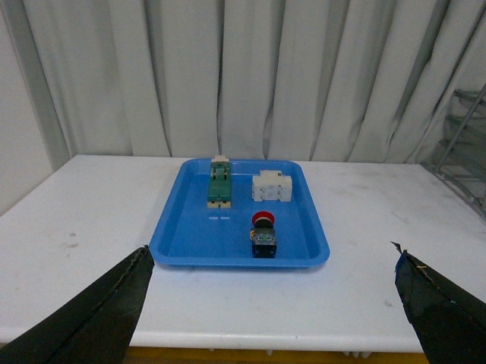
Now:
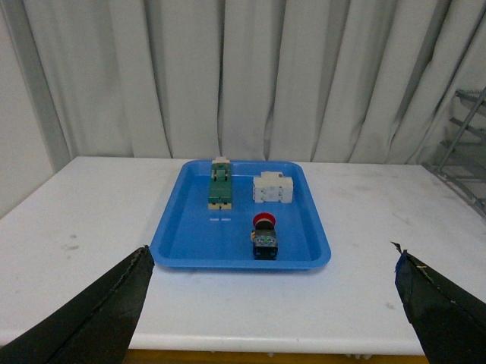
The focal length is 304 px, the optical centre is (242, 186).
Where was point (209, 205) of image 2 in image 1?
[208, 204]
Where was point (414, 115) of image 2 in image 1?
[413, 114]
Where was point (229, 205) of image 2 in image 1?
[228, 203]
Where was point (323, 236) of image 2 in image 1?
[321, 234]
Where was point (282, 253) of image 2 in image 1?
[280, 251]
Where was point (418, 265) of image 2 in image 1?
on the gripper
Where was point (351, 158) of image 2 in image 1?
[350, 157]
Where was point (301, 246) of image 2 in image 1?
[300, 245]
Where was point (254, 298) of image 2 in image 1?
[252, 296]
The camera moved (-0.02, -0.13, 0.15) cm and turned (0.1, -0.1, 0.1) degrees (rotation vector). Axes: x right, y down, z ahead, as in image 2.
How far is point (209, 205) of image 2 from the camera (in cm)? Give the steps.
In image 1: (208, 204)
Lens distortion: small
Corrected for the turn = (208, 204) rotated by (-0.1, 0.1, -0.1) degrees = (209, 205)
Disparity in x = 209 - 209 = 0 px, too small to triangulate
Depth ≈ 56.3 cm
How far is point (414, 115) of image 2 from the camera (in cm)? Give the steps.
In image 1: (413, 114)
Lens distortion: small
Corrected for the turn = (413, 114) rotated by (-0.1, 0.1, -0.1) degrees = (414, 114)
Disparity in y = 114 - 115 = -1 px, too small to triangulate
Depth ≈ 66.6 cm
